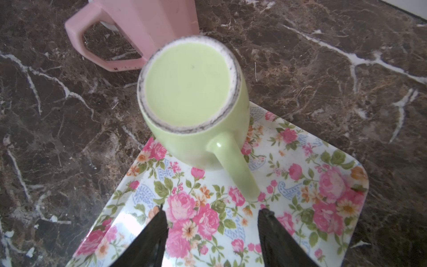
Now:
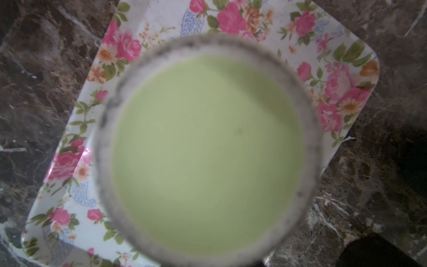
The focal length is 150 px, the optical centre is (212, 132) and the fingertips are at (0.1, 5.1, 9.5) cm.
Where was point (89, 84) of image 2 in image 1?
[127, 177]
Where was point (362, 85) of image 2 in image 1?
[355, 187]
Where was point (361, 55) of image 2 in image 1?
[346, 161]
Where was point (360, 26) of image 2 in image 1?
[342, 134]
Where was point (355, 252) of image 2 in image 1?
out of view
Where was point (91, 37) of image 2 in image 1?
[137, 143]
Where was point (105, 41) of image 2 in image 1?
[144, 149]
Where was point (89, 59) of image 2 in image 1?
[132, 157]
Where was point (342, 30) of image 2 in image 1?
[321, 142]
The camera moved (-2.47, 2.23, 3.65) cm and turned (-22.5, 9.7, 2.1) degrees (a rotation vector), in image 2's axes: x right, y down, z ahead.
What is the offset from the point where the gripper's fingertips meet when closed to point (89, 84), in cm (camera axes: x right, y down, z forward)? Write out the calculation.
Match in image 1: (127, 177)
Lens distortion: small, but non-square pixels can throw off triangulation
Depth ≈ 11.7 cm
Right of the camera ≈ -9.7 cm
Down from the camera ≈ -3.5 cm
From the fingertips = (right, down, depth) - fingertips = (-9.7, -3.5, 11.7) - (0.1, 5.1, 9.5) = (-9.8, -8.6, 2.2) cm
Between the fingers? no
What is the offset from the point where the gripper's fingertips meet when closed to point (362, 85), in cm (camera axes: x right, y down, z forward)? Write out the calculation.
Match in image 1: (355, 187)
Lens distortion: small
Without the rotation = (355, 187) rotated by (22.5, -9.7, -2.1) degrees = (308, 119)
Shift in x = 308 - 362 = -54 px
Pixels from centre = 308 - 212 = 96 px
Depth = (focal length × move right - pixels from centre × move ahead) / shift = (150 × (-2.47) - 96 × 3.65) / (-54) = (-370.5 - 350.4) / (-54) = -720.9 / (-54) = 13.3 cm
Right of the camera ≈ 13.4 cm
Down from the camera ≈ -3.9 cm
From the fingertips = (right, down, depth) - fingertips = (13.4, -3.9, 13.3) - (0.1, 5.1, 9.5) = (13.3, -9.0, 3.8) cm
Between the fingers? no
